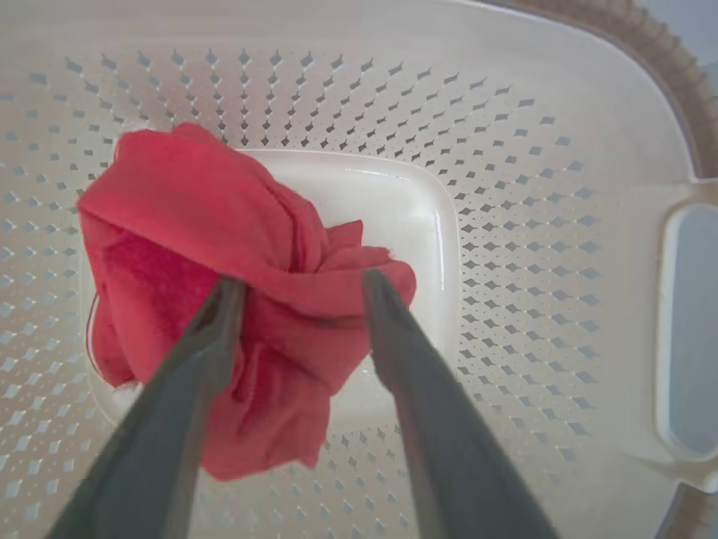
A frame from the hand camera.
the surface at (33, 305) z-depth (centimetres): 16
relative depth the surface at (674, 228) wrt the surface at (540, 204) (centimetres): -6
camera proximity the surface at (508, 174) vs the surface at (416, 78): surface at (416, 78)
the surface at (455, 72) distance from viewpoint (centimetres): 16
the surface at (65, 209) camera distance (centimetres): 17
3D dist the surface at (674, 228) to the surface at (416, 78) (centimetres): 12
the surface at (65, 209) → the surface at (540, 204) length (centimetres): 26
